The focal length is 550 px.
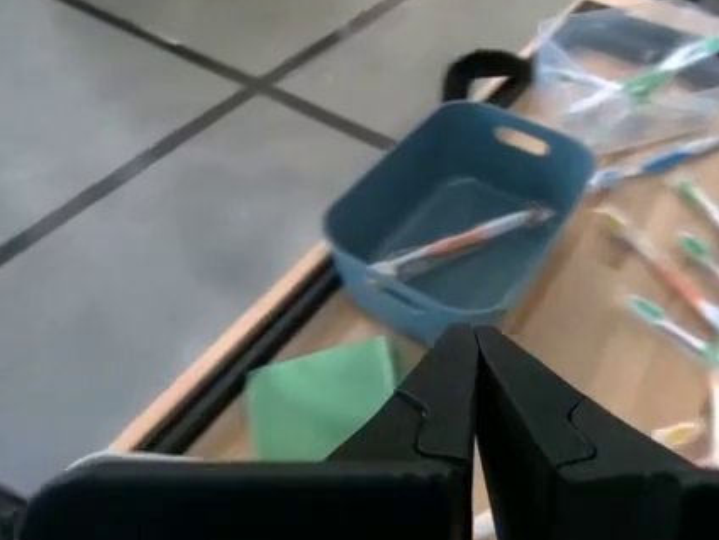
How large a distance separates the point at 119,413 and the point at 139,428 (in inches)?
41.65

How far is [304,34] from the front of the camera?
2389 millimetres

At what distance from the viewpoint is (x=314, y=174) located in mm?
1808

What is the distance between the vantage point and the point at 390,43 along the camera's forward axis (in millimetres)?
2326

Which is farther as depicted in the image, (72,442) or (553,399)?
(72,442)

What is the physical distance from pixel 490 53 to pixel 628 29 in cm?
18.9

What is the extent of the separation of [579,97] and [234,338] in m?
0.40

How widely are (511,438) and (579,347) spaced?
1.159 feet

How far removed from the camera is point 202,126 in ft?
6.57

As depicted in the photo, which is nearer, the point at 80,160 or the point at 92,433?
the point at 92,433

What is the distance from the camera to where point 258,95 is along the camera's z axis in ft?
6.91

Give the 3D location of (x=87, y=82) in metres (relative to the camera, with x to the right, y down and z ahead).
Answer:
(-1.031, -0.718, 2.215)

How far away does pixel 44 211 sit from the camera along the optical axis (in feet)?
5.79

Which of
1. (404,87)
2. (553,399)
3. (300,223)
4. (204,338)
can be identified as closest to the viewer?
(553,399)

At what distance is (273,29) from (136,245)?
1273 millimetres

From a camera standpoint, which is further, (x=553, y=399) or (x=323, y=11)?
(x=323, y=11)

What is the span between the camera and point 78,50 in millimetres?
2365

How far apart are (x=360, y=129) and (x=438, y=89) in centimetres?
38.7

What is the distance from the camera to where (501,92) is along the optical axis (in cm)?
58.5

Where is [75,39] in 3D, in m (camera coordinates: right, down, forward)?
(-1.179, -0.964, 2.426)

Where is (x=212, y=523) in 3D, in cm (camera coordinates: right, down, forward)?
(-0.9, 1.6, 3.7)

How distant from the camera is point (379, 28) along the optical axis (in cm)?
241.4

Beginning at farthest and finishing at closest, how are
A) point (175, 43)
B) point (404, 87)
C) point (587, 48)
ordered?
point (175, 43)
point (404, 87)
point (587, 48)
